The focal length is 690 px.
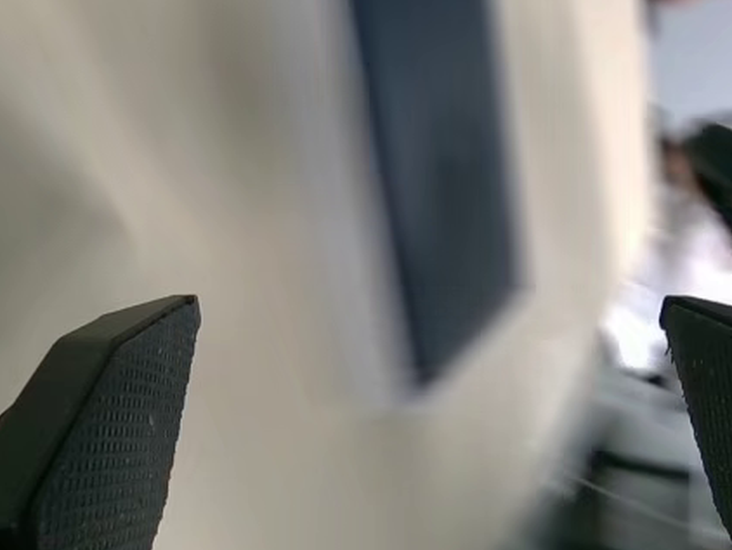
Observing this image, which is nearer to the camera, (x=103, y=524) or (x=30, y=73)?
(x=103, y=524)

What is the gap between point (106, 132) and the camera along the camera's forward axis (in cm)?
10.9

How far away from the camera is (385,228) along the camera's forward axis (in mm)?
166

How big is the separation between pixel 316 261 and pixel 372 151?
0.029 meters

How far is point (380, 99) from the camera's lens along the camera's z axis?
0.521 ft

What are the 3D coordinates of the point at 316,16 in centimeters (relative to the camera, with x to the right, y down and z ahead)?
(-1.1, -5.7, 14.8)

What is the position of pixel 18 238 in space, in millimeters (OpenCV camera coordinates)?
(-50, -5, 96)

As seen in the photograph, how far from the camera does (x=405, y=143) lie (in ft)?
0.555

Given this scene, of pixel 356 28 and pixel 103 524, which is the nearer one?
pixel 103 524

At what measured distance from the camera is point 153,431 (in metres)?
0.085

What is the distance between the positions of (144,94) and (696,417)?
0.100 metres

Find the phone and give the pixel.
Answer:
[431,136]

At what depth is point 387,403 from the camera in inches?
7.28

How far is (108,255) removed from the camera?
0.110 m

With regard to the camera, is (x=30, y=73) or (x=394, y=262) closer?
(x=30, y=73)

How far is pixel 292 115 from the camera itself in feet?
0.479

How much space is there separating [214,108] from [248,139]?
0.035 feet
